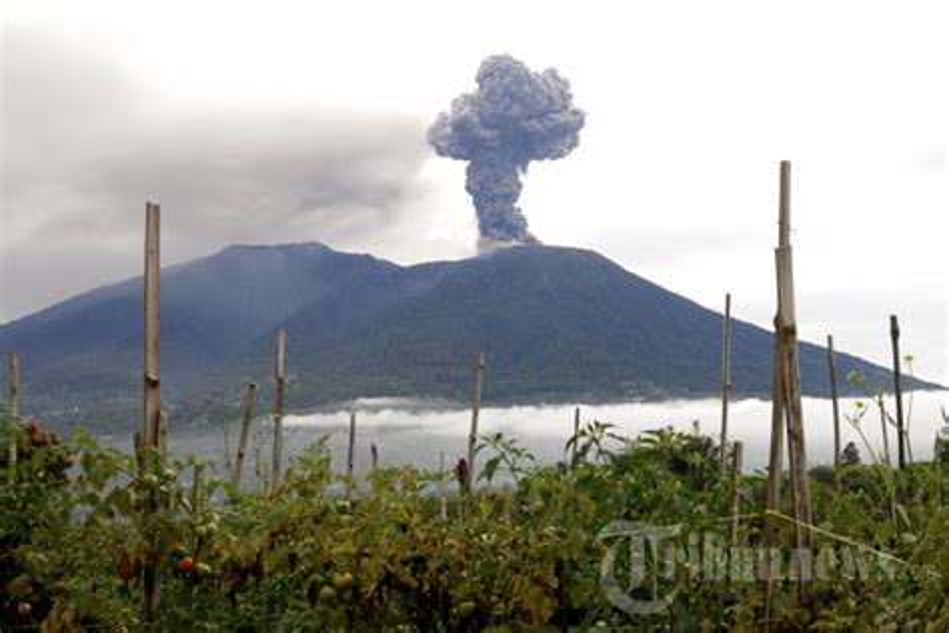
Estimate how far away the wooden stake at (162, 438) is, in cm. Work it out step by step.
Edge pixels: (162, 409), (161, 460)
Real size ~ 16.6 cm
Size in the image = sqrt((162 - 161)**2 + (460 - 409)**2) = 51 px
Focal length ~ 890 px
Distance from the camera = focal length * real size / size in the image = 890 * 16.6 / 51 = 289.7 cm
